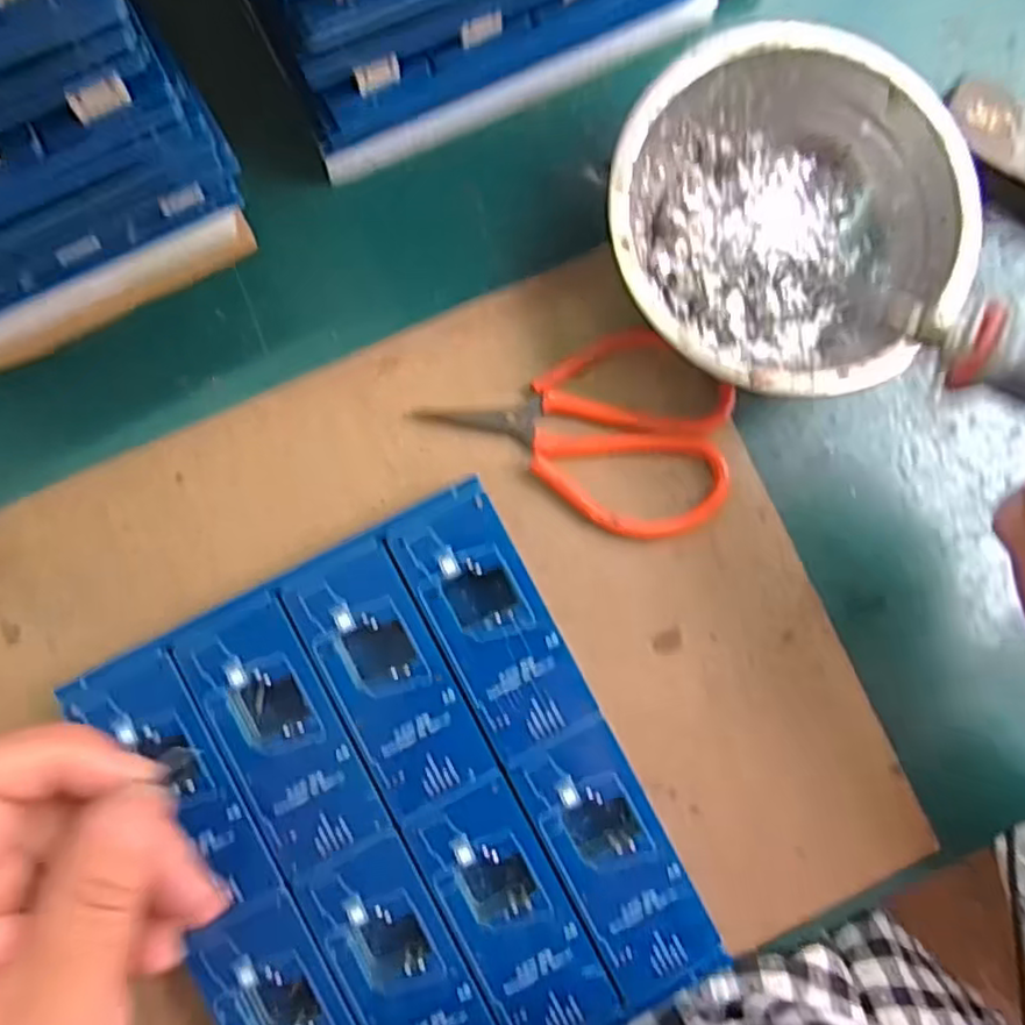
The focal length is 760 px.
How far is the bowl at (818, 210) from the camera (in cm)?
28.2
